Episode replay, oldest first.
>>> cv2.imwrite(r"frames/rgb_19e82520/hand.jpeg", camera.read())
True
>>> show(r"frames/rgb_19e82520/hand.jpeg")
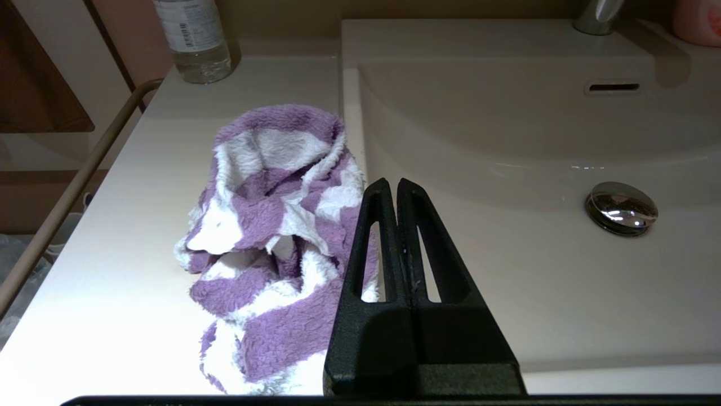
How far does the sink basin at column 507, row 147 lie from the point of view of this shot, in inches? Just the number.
17.3

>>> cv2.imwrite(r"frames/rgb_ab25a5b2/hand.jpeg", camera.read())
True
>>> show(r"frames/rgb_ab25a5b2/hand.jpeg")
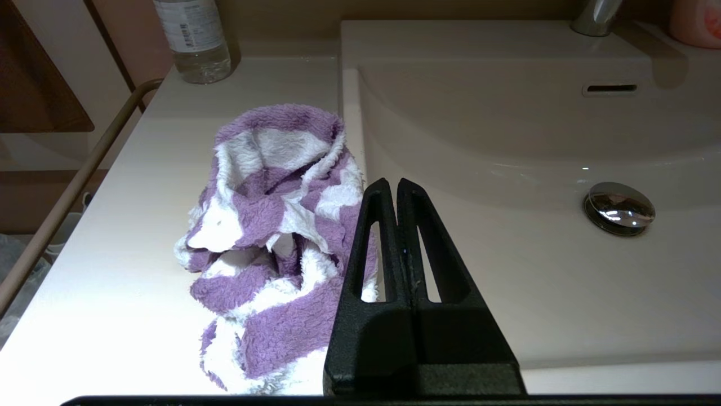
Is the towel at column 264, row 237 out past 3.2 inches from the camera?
yep

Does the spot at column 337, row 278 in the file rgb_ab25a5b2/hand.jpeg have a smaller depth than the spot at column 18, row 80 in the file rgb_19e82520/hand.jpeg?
yep

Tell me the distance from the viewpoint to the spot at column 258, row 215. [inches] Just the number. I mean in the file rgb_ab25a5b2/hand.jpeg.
7.2

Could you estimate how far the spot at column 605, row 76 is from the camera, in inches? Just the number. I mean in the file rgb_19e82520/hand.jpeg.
16.6

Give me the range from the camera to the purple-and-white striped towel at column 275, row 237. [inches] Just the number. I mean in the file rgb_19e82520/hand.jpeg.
6.8

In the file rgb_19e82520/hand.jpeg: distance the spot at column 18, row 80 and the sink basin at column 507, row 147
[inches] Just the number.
29.3

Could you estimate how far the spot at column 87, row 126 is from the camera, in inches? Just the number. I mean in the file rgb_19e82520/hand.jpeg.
26.9

